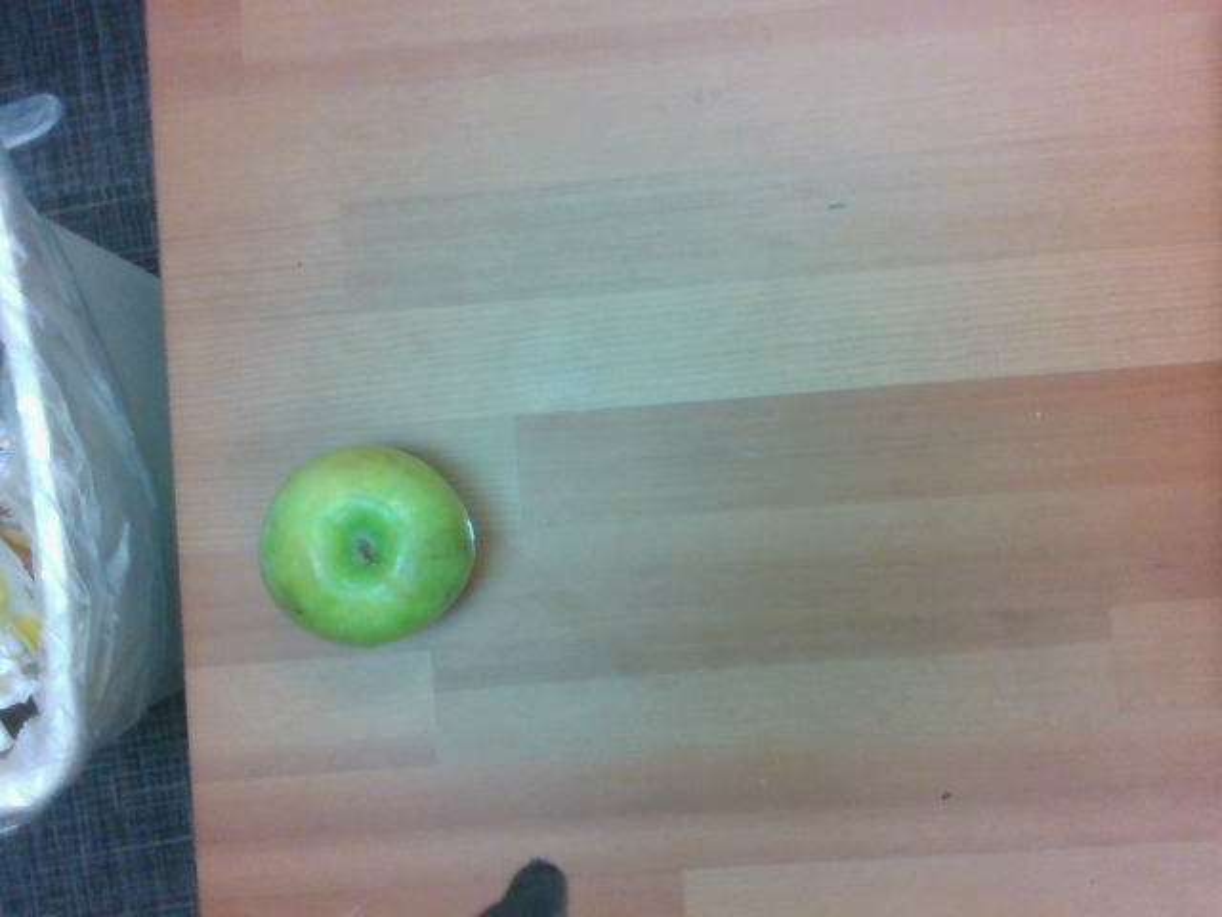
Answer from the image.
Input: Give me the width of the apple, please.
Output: 0.073 m
